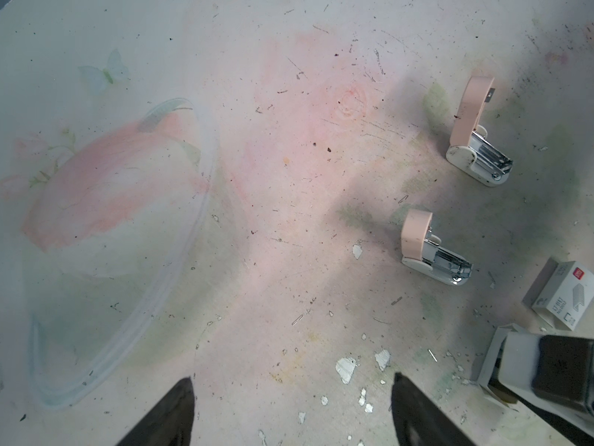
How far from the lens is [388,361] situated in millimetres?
224

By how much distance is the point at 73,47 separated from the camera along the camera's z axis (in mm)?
249

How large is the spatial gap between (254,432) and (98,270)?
0.620 feet

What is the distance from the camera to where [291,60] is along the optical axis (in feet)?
0.88

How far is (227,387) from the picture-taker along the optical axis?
0.21 metres

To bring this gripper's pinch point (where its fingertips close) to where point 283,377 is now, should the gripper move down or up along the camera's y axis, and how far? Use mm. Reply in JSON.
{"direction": "down", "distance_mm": 70}

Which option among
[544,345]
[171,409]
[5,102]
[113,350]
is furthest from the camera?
[5,102]

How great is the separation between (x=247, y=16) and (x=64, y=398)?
370mm

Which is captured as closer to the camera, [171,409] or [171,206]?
[171,409]

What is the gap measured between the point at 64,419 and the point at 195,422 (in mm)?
105

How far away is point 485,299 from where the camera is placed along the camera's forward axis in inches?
9.60

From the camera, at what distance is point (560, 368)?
12.2 cm

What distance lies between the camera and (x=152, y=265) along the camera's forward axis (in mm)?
218

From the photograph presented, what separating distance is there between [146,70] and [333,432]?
36.1 centimetres

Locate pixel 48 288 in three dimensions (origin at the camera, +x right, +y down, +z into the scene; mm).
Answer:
(-213, 52, 206)

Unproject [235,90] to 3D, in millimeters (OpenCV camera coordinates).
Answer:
(-62, -122, 257)

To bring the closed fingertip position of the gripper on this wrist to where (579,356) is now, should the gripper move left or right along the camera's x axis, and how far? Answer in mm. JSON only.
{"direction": "right", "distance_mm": 139}

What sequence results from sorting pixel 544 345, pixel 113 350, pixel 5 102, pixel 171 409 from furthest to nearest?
1. pixel 5 102
2. pixel 113 350
3. pixel 544 345
4. pixel 171 409

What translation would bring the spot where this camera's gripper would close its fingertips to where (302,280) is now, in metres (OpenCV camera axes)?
(0.007, -0.007, 0.139)

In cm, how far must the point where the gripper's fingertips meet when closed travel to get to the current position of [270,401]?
14.7

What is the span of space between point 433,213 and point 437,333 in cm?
10.8

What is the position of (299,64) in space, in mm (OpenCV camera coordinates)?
(2, -151, 269)

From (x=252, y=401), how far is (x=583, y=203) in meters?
0.39

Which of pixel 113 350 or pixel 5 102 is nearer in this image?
pixel 113 350

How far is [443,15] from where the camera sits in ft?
0.98

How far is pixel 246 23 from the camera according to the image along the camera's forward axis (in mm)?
271
